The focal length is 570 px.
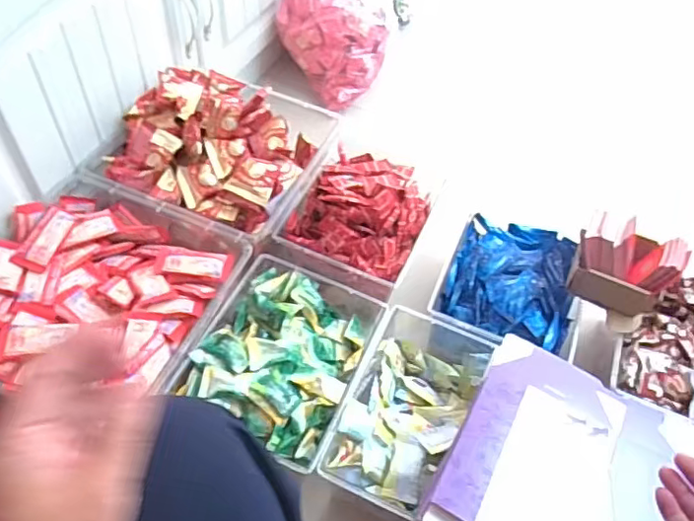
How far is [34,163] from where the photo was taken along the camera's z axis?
0.755 metres

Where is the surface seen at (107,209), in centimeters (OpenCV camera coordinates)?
(-33.0, -7.0, 79.3)

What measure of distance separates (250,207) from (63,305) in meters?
0.290

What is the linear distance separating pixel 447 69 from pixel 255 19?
695mm

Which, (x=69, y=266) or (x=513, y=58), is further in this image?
(x=513, y=58)

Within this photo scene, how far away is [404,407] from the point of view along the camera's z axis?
2.517 feet

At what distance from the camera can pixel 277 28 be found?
120.8cm

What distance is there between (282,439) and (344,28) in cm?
83.6

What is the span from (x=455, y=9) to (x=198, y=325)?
1412mm

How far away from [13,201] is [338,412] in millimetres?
498

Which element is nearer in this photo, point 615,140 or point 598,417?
point 598,417

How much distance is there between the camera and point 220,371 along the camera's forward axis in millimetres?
694

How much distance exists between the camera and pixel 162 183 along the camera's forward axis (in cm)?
83.6

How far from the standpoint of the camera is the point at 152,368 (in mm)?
642

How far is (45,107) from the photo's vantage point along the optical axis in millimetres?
732

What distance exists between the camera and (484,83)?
1.626 meters

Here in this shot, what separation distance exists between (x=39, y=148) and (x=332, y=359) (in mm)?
476

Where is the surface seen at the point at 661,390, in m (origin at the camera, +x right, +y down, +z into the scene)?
(0.407, 0.168, 0.742)

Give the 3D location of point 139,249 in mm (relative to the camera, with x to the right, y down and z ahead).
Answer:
(-285, -16, 788)

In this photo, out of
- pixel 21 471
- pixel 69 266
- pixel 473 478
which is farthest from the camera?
pixel 69 266

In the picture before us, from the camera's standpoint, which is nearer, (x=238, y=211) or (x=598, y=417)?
(x=598, y=417)

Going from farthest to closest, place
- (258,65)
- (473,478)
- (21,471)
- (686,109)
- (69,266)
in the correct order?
(686,109)
(258,65)
(69,266)
(473,478)
(21,471)

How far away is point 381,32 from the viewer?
3.949 ft
